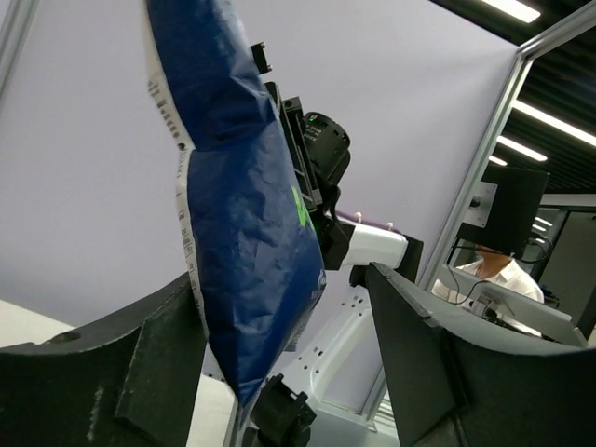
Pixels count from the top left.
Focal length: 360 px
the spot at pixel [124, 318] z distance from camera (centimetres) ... 8.8
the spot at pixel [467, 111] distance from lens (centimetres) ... 82.0
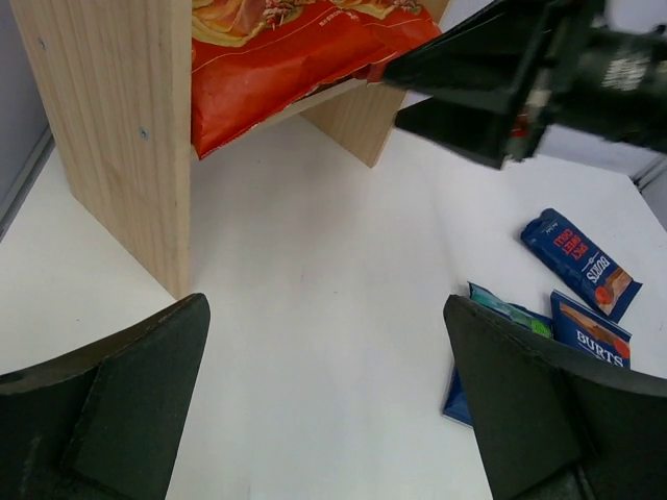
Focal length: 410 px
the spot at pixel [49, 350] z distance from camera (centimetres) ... 38.3
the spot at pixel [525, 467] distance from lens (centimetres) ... 9.1
